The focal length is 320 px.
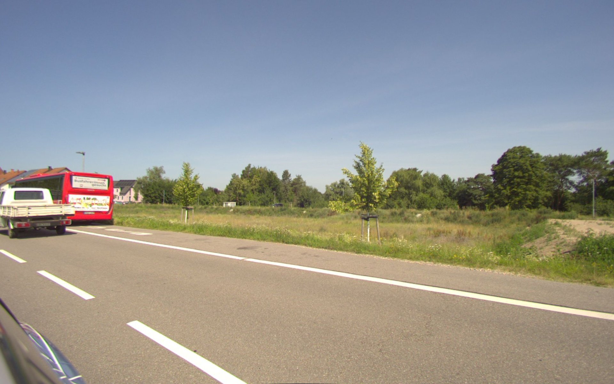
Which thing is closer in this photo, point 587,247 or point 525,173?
point 587,247

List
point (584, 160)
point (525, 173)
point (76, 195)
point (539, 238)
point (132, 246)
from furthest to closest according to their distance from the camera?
point (584, 160) > point (525, 173) > point (539, 238) > point (76, 195) > point (132, 246)

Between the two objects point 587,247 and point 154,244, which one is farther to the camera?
point 587,247

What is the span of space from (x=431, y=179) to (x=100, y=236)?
7252 cm

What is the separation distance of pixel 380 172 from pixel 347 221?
44.9 meters

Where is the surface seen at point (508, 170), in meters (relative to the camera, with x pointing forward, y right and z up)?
(60.30, 38.93, 3.71)

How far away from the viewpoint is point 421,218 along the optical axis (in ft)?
164

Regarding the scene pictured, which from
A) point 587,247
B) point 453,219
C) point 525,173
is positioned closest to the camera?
point 587,247

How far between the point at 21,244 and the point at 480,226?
47312 mm

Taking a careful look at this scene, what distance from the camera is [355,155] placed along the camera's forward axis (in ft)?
40.0

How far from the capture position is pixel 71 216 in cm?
1239

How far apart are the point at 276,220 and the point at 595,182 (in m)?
66.5

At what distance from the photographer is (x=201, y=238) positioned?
12618 millimetres

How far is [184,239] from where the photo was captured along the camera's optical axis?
39.7ft

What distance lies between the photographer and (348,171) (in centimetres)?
1197

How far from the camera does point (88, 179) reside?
18117mm

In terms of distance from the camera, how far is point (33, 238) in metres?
12.4

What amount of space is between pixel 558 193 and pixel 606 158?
39.1 ft

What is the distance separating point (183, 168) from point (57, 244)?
9369 mm

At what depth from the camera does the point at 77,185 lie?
17675 millimetres

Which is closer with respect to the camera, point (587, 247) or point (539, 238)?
point (587, 247)

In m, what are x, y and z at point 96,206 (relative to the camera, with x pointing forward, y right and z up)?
(18.34, -11.86, -0.89)

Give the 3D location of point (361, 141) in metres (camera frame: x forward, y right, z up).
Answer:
(12.28, 2.28, 1.83)
